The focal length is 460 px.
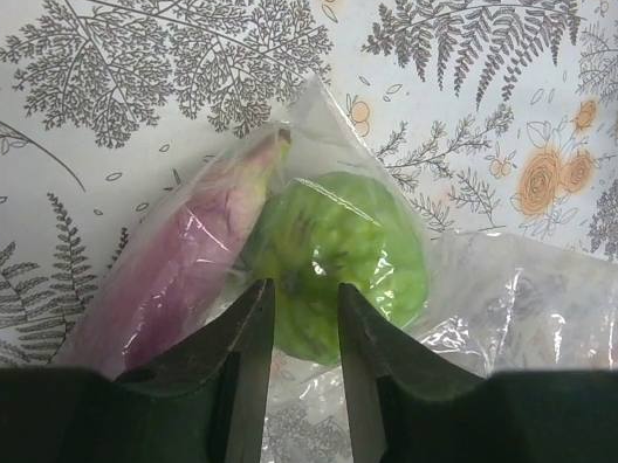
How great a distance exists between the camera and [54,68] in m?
0.151

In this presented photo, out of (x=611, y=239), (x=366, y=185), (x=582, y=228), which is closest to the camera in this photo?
(x=366, y=185)

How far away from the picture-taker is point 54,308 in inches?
6.80

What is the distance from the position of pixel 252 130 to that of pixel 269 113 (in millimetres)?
10

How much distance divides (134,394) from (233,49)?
0.163 m

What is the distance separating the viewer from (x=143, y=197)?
0.178 m

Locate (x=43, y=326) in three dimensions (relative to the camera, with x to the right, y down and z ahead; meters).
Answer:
(-0.101, 0.036, 0.173)

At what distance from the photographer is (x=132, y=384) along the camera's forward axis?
70mm

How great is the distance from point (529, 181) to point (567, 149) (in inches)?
1.54

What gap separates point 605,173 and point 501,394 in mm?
367

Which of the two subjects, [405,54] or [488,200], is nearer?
[405,54]

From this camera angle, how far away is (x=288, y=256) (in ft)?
0.519

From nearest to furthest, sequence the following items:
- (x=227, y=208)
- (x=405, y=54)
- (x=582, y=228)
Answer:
1. (x=227, y=208)
2. (x=405, y=54)
3. (x=582, y=228)

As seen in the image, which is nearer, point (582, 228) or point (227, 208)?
point (227, 208)

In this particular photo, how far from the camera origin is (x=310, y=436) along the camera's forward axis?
261mm

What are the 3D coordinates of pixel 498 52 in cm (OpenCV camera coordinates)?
(10.2, -9.7, 24.7)

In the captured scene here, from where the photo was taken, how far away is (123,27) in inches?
6.21

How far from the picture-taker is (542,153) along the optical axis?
29.0cm

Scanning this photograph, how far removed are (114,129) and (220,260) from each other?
0.067 meters

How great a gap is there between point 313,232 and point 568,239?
0.260 meters

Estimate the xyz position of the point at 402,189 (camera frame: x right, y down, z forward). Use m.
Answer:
(0.049, -0.022, 0.240)

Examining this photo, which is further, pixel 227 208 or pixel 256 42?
pixel 256 42

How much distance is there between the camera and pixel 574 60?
279 millimetres
